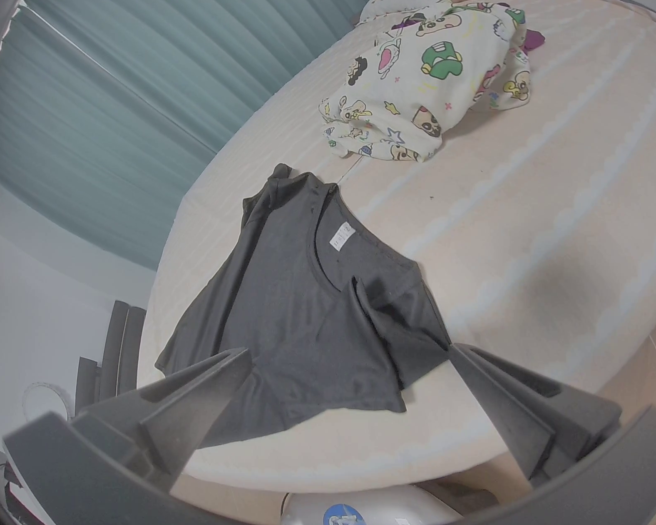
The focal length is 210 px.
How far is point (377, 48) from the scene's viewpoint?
0.195 m

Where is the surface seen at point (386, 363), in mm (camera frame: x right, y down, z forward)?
(45, 81, 160)

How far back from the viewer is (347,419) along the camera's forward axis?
169 mm

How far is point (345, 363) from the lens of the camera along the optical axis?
18.7cm

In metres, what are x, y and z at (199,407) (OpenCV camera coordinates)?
(-0.044, 0.050, 0.060)

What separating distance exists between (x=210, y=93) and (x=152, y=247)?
1713 mm

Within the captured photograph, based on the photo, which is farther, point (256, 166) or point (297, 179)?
point (256, 166)

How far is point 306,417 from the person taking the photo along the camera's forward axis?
0.622 feet

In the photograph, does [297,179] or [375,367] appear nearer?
[375,367]

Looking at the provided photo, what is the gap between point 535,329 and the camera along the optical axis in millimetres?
108

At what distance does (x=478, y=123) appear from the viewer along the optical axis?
18.7 cm

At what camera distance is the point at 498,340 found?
0.123 meters

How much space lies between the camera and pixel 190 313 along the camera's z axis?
17.13 inches

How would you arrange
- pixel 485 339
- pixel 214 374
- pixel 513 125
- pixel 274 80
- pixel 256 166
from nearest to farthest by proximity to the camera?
1. pixel 214 374
2. pixel 485 339
3. pixel 513 125
4. pixel 256 166
5. pixel 274 80

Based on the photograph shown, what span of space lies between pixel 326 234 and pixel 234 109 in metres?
1.538

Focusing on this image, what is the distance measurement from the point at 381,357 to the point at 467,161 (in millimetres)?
209

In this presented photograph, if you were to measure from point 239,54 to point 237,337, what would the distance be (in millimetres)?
1604

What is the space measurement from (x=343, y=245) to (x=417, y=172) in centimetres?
12.1

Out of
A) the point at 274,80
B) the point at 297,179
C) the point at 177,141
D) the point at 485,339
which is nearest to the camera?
the point at 485,339

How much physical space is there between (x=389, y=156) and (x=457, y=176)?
0.303 feet

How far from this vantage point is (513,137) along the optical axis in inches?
6.12

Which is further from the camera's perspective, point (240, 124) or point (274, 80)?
point (240, 124)

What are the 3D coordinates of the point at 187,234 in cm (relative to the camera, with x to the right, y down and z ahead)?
(-55.1, -10.0, 75.9)
